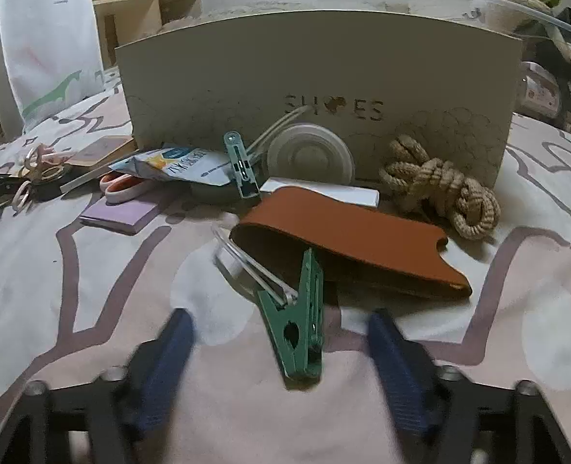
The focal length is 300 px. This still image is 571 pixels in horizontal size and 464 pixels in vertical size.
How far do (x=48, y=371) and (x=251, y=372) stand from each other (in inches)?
3.59

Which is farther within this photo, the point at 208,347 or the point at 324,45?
the point at 324,45

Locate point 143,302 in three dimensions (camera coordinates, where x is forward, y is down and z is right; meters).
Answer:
(0.123, 0.032, -0.065)

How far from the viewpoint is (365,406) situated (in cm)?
8.3

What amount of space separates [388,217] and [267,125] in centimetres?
10.9

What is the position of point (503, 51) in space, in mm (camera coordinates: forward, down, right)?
(118, -108, 130)

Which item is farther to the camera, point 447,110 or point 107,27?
point 107,27

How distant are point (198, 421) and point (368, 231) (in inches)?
4.09

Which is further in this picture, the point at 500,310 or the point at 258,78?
the point at 258,78

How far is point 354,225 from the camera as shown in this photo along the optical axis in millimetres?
134

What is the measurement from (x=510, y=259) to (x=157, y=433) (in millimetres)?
183

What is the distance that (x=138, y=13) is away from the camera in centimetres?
85.8

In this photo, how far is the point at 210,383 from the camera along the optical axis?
0.303ft

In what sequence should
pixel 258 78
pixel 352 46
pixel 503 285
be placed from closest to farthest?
pixel 503 285 → pixel 352 46 → pixel 258 78

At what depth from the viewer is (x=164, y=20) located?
1.139 metres

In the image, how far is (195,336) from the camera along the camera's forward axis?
109 mm

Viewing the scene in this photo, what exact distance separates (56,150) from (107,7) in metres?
0.835

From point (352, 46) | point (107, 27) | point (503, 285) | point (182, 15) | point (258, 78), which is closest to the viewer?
point (503, 285)

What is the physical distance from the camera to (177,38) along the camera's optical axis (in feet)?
0.574

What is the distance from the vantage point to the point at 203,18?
800 millimetres

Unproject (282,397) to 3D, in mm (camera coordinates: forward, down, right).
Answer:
(88, 55, -1)

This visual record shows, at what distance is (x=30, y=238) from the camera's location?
168mm

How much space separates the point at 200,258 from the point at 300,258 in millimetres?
51
